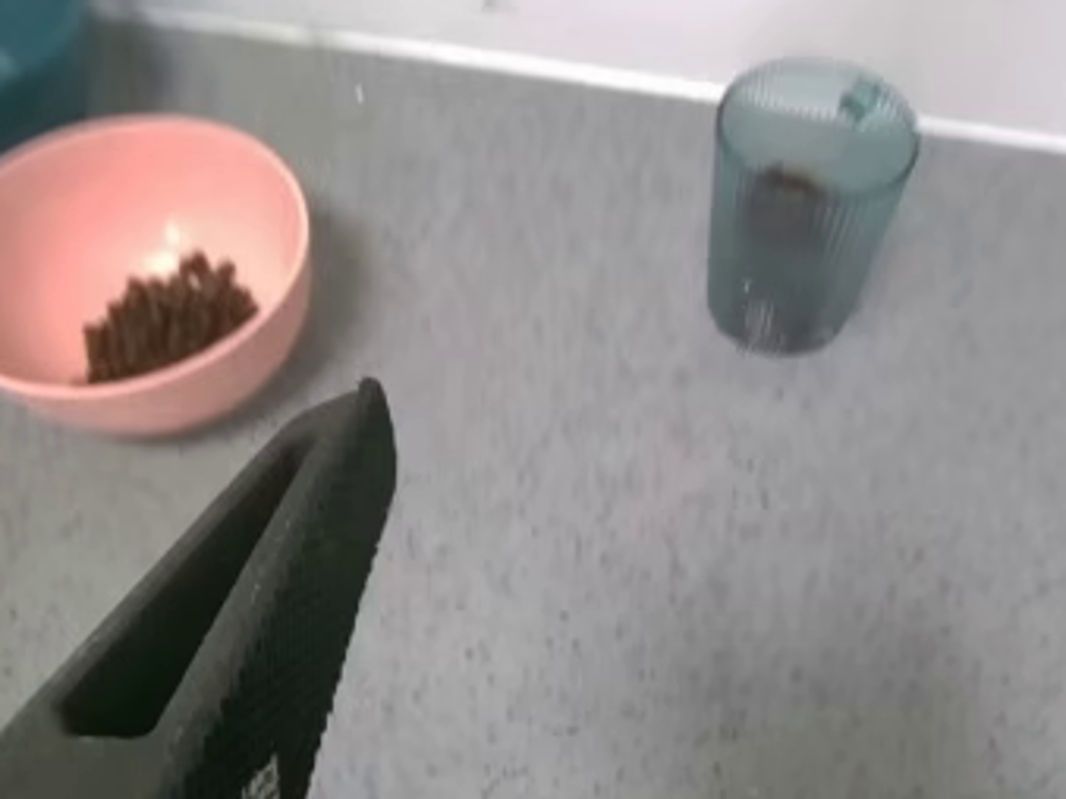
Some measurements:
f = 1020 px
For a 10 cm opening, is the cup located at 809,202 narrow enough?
yes

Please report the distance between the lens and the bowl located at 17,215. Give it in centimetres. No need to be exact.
43 cm

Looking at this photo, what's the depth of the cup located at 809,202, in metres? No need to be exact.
0.40 m

